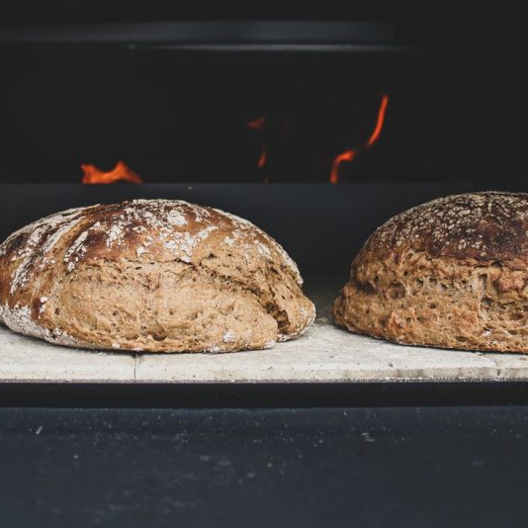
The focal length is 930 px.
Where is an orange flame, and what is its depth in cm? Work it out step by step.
Position in the image: (368, 142)
Edge pixels: (330, 182), (389, 100)
Size in the image = sqrt((389 - 330)^2 + (182 - 100)^2) = 101 px
Real size: about 9.7 cm
Distance from the camera = focal length * real size / size in the image = 930 * 9.7 / 101 = 89.3 cm
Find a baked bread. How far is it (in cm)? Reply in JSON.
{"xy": [147, 279], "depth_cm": 61.1}
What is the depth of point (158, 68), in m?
0.90
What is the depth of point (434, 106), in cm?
89.3
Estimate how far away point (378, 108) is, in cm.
90.4
